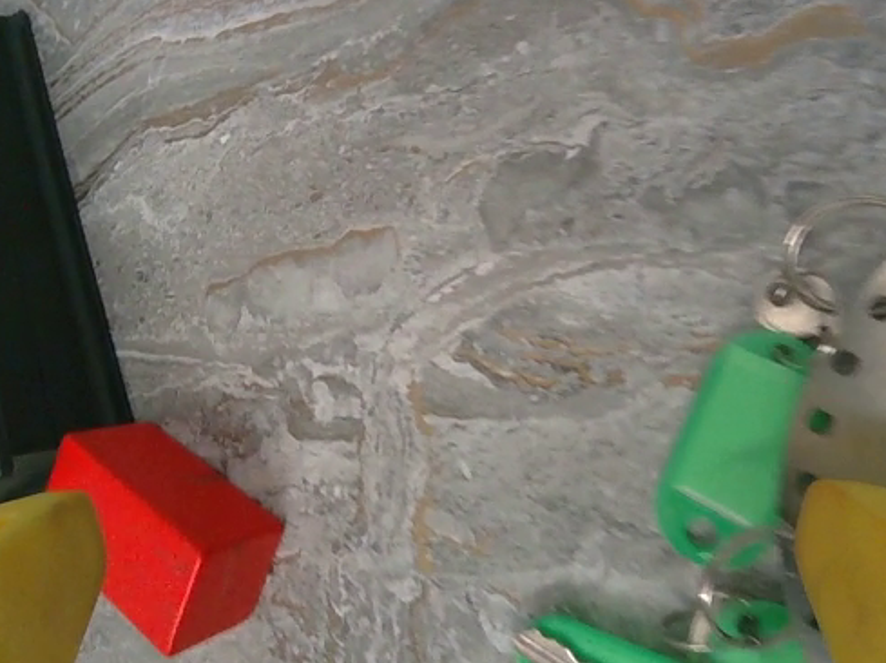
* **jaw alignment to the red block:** 6.0cm to the left, 6.1cm down.
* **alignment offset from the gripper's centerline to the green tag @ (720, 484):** 5.4cm to the right, 2.8cm down.
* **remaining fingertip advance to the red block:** 5.2cm.
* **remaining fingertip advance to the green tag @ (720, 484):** 3.7cm.
